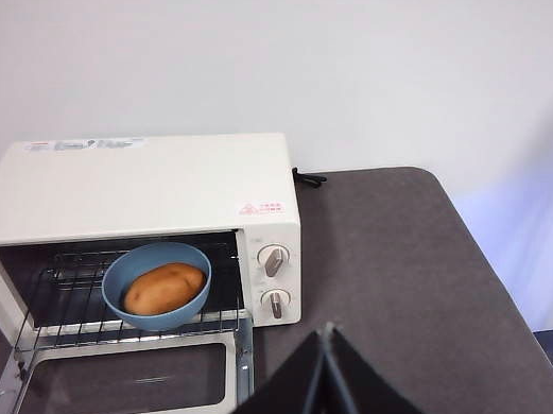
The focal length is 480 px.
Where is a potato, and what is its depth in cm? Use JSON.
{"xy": [166, 288], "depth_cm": 55.9}
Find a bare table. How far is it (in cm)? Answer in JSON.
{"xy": [404, 294], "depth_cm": 73.7}
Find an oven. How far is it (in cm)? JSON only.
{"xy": [140, 187], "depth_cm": 56.3}
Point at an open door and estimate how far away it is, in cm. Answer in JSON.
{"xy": [119, 383], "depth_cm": 59.6}
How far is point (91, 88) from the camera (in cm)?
78.2
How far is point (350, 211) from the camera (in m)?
0.888
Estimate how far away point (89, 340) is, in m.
0.605
